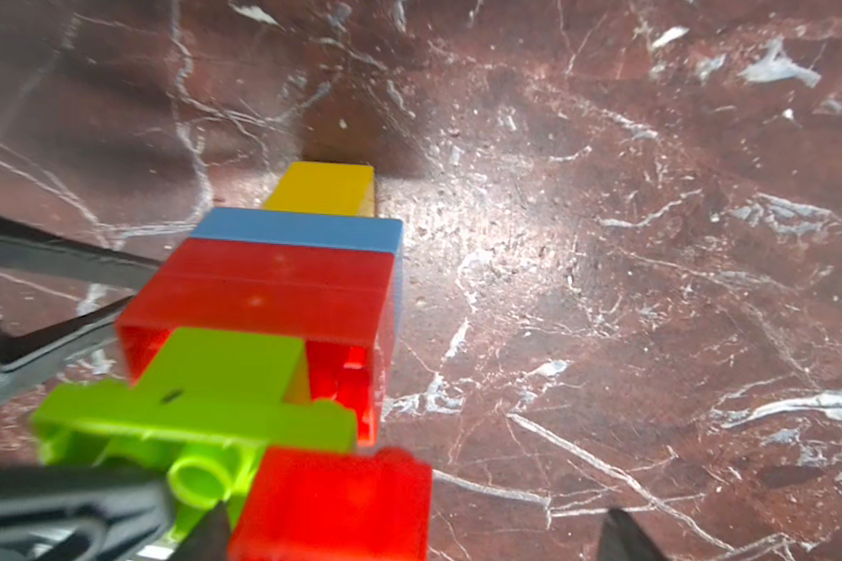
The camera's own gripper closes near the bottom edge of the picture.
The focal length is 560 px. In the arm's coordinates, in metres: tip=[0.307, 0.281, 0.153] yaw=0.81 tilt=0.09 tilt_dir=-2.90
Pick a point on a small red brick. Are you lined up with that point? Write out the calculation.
Small red brick: pixel (337, 555)
Going straight down, the gripper lands at: (417, 536)
Gap right in the image ≈ -0.012 m
Gap up in the image ≈ 0.000 m
Image right, in the arm's axes = (cos(yaw), sin(yaw)) = (cos(0.81), sin(0.81)) = (0.689, 0.724)
Image up, in the arm's axes = (-sin(yaw), cos(yaw)) = (-0.724, 0.689)
Move = gap right * image right + gap up * image up = -0.012 * (0.689, 0.724) + 0.000 * (-0.724, 0.689) = (-0.008, -0.009) m
Goal = tip + move = (0.307, 0.281) + (-0.008, -0.009) = (0.299, 0.272) m
Distance to move = sqrt((-0.008)^2 + (-0.009)^2) = 0.012 m
Lined up (within 0.02 m)? 0.012 < 0.02, so yes
